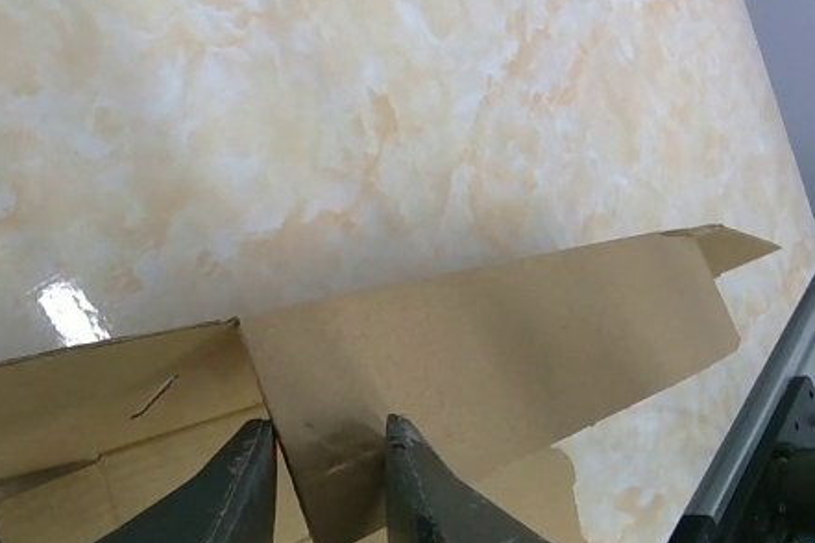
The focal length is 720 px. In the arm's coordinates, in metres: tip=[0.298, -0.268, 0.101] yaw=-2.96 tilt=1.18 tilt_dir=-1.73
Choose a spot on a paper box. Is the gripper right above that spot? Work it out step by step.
Paper box: at (505, 357)
Going straight down, the gripper lands at: (328, 437)
Error right in the picture ≈ 0.051 m
Error up in the picture ≈ 0.021 m
Picture right, in the arm's axes = (cos(yaw), sin(yaw)) = (cos(-2.96), sin(-2.96)) = (-0.984, -0.181)
Picture up, in the arm's axes = (-sin(yaw), cos(yaw)) = (0.181, -0.984)
Move = error right × picture right + error up × picture up = 0.051 × (-0.984, -0.181) + 0.021 × (0.181, -0.984) = (-0.046, -0.030) m
Target = tip + move = (0.298, -0.268) + (-0.046, -0.030) = (0.252, -0.298) m
Distance to move = √((-0.046)² + (-0.030)²) = 0.055 m
Lined up (within 0.02 m)? 0.055 ≥ 0.02, so no
